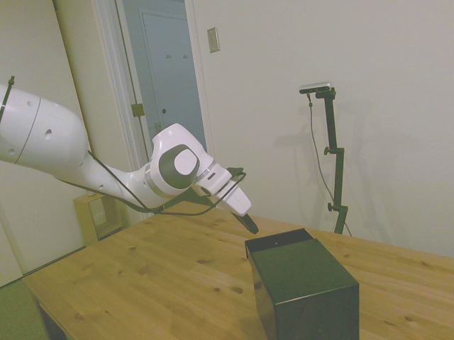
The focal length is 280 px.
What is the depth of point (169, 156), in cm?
55.6
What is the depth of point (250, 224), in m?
0.710
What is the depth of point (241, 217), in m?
0.694
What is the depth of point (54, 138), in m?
0.407
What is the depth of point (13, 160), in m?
0.403
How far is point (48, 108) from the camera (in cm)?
41.1
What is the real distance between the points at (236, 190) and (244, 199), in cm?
2.6
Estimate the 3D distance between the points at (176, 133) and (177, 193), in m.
0.136
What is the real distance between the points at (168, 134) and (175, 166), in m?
0.096
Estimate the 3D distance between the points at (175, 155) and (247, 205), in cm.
19.0
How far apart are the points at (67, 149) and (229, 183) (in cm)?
31.9
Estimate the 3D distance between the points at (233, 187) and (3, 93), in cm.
41.7
